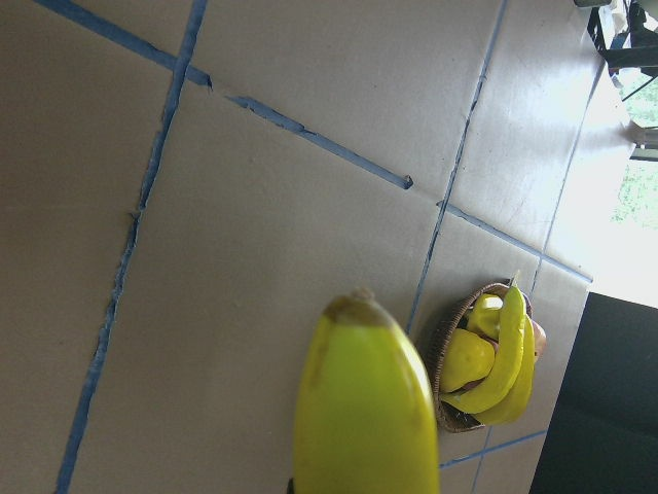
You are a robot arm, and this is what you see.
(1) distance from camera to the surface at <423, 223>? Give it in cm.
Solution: Roughly 60.5 cm from the viewpoint.
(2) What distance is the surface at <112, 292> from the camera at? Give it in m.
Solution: Depth: 0.339 m.
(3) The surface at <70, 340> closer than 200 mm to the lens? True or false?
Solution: False.
